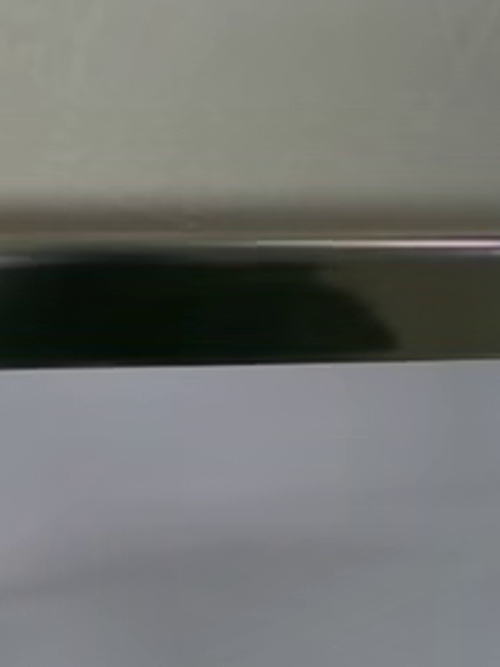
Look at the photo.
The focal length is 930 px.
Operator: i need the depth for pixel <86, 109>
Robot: Its depth is about 10.5 centimeters.
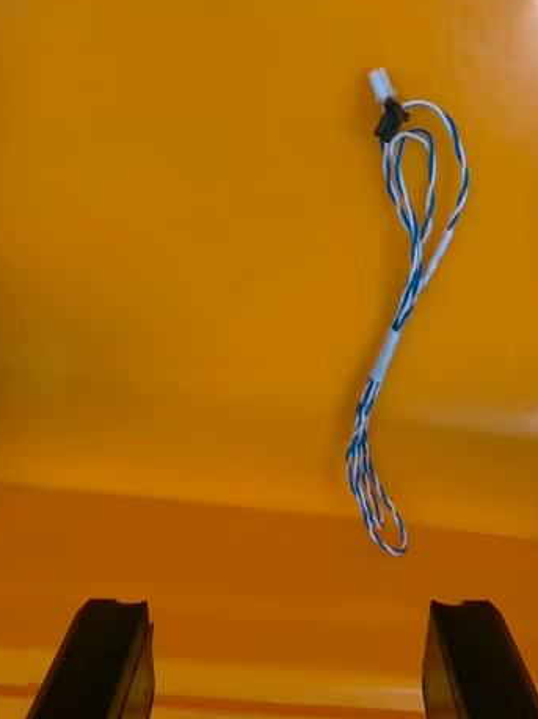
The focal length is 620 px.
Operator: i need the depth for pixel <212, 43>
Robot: Its depth is about 17.0 centimeters.
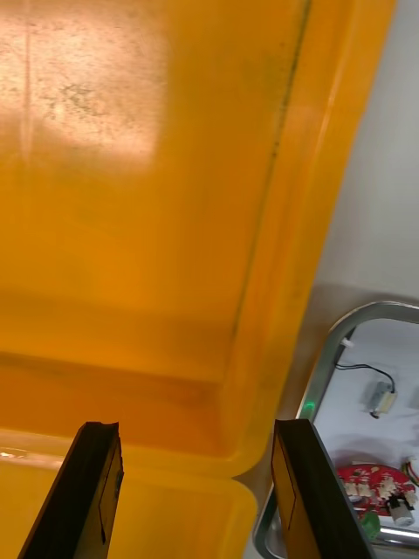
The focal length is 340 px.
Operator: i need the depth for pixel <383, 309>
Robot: Its depth is about 21.2 centimeters.
